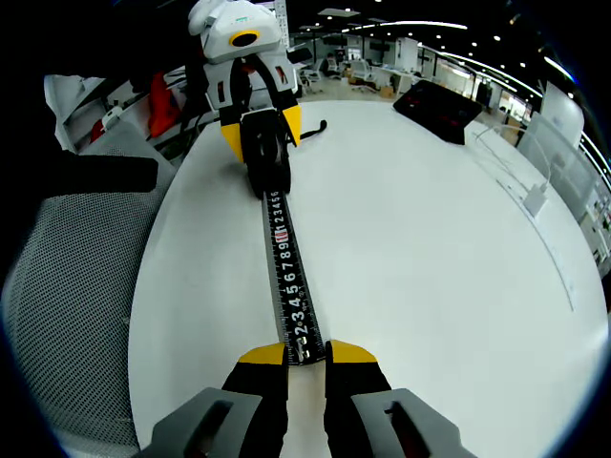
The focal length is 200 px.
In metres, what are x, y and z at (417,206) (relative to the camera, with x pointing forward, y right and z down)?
(0.202, 0.124, -0.042)

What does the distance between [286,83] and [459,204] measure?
0.254 metres

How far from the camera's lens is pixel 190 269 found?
168 mm

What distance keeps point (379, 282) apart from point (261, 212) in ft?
0.445

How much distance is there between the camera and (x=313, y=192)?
22.1 centimetres

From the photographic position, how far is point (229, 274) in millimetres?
164

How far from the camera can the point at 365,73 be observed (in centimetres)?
267.4

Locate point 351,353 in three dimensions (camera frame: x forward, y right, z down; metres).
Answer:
(0.088, 0.022, 0.055)

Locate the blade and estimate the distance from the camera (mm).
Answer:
[286,271], 150 mm

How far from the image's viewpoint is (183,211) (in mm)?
221

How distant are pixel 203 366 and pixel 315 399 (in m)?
0.084

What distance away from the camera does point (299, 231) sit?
7.39 inches

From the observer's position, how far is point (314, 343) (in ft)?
0.375

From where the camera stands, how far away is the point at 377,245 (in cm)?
17.4

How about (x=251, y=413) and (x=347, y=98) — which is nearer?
(x=251, y=413)

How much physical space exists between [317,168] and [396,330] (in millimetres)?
209

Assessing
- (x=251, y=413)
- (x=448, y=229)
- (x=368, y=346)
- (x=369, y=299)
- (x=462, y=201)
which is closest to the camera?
(x=251, y=413)

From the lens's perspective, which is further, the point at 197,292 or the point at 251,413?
the point at 197,292
